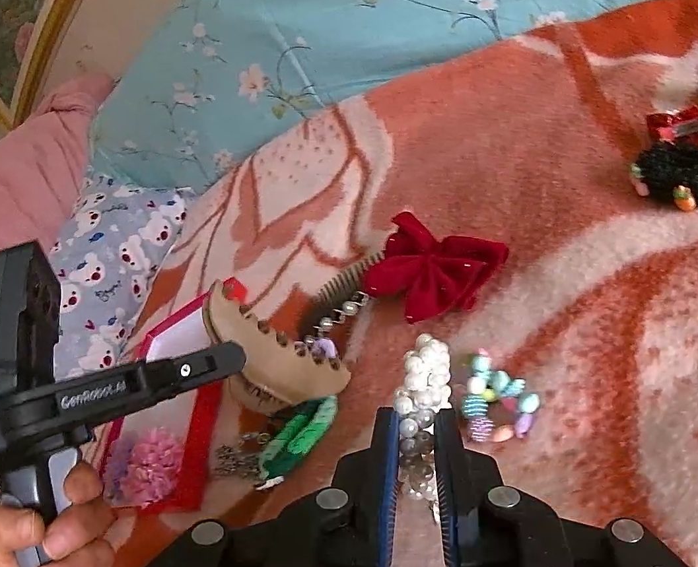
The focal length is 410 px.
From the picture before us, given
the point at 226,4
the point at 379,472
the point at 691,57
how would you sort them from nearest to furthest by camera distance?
1. the point at 379,472
2. the point at 691,57
3. the point at 226,4

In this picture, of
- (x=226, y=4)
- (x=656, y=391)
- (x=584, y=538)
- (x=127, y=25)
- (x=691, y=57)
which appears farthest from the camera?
(x=127, y=25)

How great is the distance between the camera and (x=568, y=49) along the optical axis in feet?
1.154

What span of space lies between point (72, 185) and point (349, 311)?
84.7 centimetres

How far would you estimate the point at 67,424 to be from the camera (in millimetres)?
139

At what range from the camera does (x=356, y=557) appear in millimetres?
61

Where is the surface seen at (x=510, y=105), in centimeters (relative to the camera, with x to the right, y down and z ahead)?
(16.2, -19.2, 37.6)

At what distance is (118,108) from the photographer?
721 mm

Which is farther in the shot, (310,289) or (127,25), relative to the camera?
(127,25)

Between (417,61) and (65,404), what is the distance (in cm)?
53.6

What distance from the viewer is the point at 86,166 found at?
0.829 meters

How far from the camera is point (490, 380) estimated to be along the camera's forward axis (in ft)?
0.650

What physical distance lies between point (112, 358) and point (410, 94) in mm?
670

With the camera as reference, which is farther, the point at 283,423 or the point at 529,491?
the point at 283,423

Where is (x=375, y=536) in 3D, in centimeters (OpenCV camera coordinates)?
(0.3, 4.7, 6.5)

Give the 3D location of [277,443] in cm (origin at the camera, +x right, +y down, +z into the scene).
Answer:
(-5.4, 11.3, 27.3)

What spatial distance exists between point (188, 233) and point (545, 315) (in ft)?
2.378

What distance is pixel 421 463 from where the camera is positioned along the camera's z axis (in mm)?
111

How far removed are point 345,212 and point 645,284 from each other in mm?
362

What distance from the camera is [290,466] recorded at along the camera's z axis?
0.259 metres

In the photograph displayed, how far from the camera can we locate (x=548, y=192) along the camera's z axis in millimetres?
267

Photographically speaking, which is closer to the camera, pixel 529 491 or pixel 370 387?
pixel 529 491

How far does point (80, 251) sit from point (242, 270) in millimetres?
409
